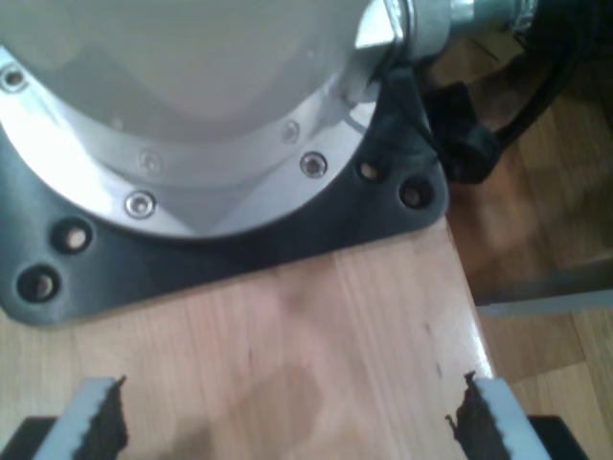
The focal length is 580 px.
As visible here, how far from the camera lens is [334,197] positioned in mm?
196

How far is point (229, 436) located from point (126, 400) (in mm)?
33

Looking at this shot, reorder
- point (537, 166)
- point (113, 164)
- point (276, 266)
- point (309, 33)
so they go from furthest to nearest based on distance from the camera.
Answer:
point (537, 166), point (276, 266), point (113, 164), point (309, 33)

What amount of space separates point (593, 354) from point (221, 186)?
3.121 ft

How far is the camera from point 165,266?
0.184 meters

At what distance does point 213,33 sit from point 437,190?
12.1cm

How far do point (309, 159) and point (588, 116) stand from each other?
3.294 ft

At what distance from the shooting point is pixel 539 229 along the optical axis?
3.277 ft

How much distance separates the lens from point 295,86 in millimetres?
132

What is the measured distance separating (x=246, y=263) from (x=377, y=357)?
0.175ft

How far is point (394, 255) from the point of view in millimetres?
199

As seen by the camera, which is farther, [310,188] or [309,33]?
[310,188]

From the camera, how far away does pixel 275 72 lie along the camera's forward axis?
119 millimetres

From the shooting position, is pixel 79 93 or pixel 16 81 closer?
pixel 79 93

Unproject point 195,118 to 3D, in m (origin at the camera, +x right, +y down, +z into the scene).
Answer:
(-0.024, -0.025, 0.127)

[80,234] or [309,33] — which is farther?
[80,234]

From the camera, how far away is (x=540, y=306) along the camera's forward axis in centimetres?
54.6

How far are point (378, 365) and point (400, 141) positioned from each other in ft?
0.251

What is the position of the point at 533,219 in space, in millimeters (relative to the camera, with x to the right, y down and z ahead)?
(385, -24, 1000)

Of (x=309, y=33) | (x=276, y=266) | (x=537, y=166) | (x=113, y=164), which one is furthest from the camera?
(x=537, y=166)

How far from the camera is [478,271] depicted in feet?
3.204

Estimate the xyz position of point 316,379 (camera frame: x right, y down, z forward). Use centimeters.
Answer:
(0.3, 4.7, 18.9)

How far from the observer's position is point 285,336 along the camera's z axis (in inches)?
7.46
